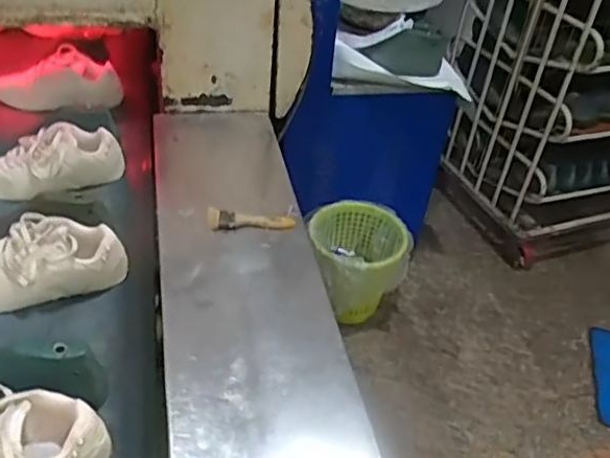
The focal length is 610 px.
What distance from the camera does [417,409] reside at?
154.4cm

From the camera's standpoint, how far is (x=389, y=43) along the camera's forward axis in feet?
4.97

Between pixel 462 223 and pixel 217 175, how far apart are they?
1.13 meters

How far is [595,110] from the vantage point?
1.67m

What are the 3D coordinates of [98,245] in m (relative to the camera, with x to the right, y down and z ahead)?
(-0.296, 0.023, 0.869)

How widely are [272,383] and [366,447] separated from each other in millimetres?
138

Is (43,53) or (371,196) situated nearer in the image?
(43,53)

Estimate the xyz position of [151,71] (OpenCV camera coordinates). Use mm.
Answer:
(-354, -363, 1403)

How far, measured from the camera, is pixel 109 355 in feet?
2.62

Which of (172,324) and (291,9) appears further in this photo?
(291,9)

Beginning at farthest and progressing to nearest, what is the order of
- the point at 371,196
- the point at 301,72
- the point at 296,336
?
the point at 371,196, the point at 301,72, the point at 296,336

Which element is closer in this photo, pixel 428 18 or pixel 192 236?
pixel 192 236

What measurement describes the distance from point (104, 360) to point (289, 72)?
0.69m

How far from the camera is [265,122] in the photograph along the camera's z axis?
4.058 ft

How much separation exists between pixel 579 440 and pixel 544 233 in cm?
65.4

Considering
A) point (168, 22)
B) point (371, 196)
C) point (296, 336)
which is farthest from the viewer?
point (371, 196)

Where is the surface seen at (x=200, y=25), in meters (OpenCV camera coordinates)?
(-0.197, -0.381, 1.138)

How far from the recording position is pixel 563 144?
1.70m

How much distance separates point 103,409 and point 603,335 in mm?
1511

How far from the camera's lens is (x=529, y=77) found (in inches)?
67.45

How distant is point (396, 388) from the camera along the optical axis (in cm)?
159.2

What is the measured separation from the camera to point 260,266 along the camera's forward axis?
35.78 inches

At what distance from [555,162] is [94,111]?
4.132ft
